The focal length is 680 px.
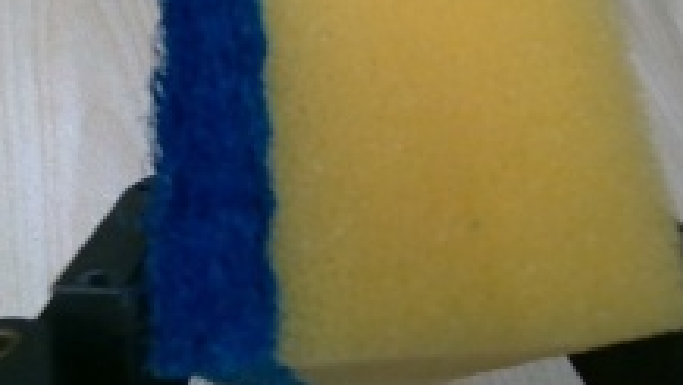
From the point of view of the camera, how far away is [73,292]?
0.068 meters

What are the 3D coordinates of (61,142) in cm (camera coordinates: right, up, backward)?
(-6.9, 1.2, -16.4)

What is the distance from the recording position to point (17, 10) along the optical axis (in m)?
0.175

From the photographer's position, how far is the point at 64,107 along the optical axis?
16.7 cm

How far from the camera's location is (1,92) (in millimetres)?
168

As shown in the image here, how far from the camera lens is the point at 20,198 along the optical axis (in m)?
0.161

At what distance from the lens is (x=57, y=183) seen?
162 mm

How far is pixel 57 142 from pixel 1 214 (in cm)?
2.2

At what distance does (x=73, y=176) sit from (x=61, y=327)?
101 mm

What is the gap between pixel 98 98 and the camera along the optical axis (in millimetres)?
168

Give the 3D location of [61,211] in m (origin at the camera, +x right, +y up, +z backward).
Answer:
(-0.067, -0.004, -0.160)

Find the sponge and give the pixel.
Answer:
(430,73)

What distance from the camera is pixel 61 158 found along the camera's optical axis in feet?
0.536
